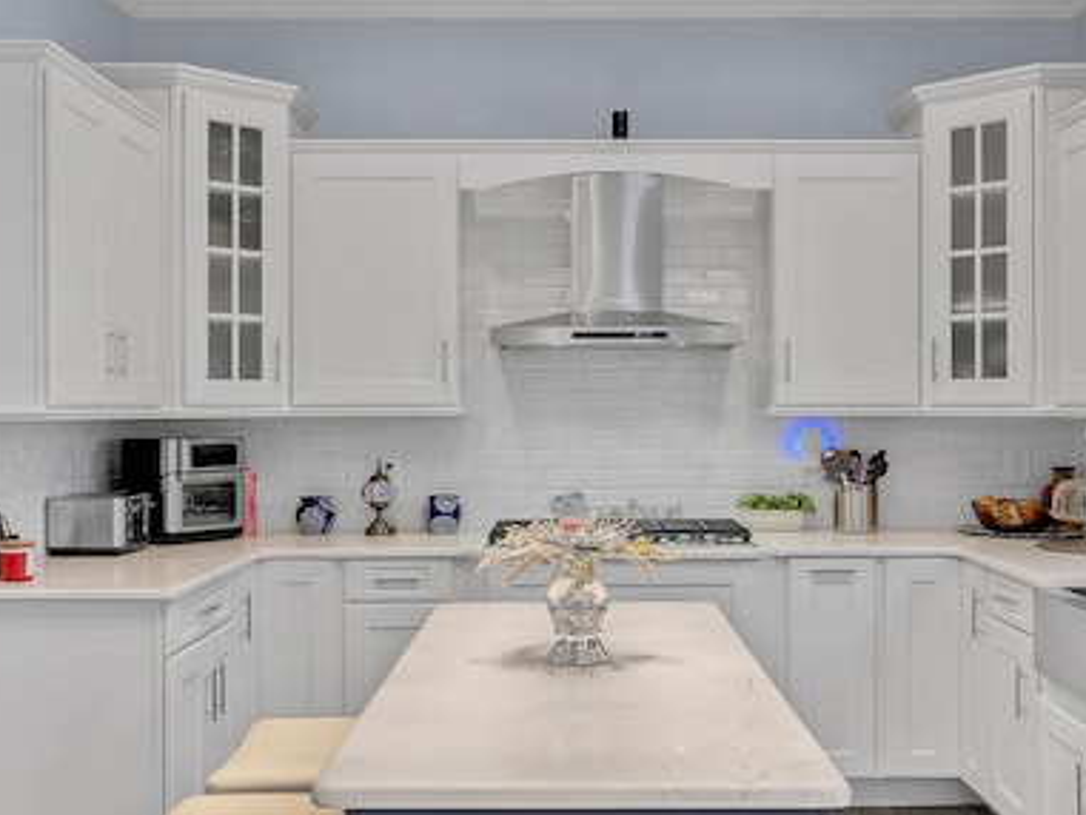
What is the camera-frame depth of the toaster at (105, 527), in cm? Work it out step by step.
Edges: (44, 524), (150, 524)
Physical size across the view ≈ 34.4 cm
Apparent size = 150 - 44 = 106 px
Focal length ≈ 1250 px
Distance from the camera = focal length * physical size / apparent size = 1250 * 34.4 / 106 = 405.7 cm
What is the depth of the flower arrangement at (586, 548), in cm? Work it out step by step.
Edges: (476, 567), (670, 552)
Physical size across the view ≈ 39.5 cm
Apparent size = sqrt((670 - 476)^2 + (567 - 552)^2) = 195 px
Distance from the camera = focal length * physical size / apparent size = 1250 * 39.5 / 195 = 253.2 cm
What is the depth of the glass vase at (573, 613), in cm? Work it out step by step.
Edges: (580, 562), (586, 666)
Physical size across the view ≈ 21.6 cm
Apparent size = sqrt((586 - 580)^2 + (666 - 562)^2) = 104 px
Distance from the camera = focal length * physical size / apparent size = 1250 * 21.6 / 104 = 259.6 cm
